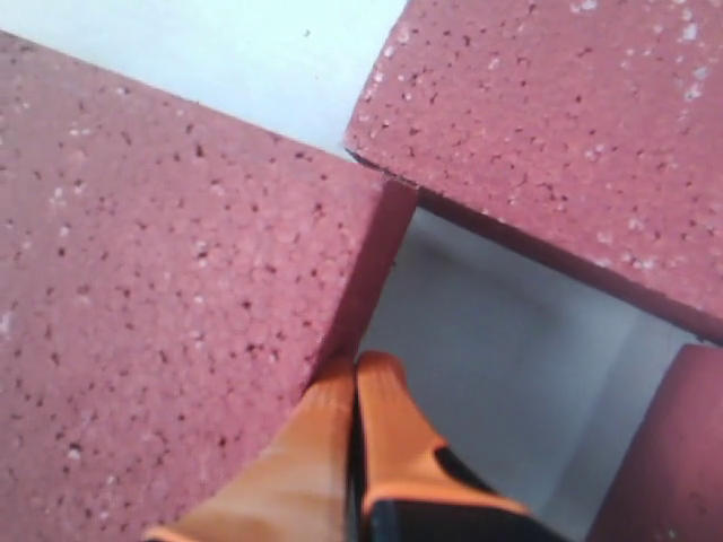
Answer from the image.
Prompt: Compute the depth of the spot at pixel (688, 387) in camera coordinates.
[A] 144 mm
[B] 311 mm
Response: [A]

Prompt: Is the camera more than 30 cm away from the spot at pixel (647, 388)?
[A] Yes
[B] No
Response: [B]

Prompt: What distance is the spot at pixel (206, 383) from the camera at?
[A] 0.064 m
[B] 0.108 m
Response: [B]

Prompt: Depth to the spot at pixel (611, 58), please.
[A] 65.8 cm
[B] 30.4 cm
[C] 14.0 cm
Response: [C]

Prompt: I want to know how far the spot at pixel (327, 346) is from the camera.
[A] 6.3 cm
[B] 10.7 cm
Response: [B]

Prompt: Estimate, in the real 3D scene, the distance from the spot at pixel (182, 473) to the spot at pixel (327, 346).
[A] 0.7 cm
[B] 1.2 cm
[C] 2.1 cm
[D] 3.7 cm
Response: [D]

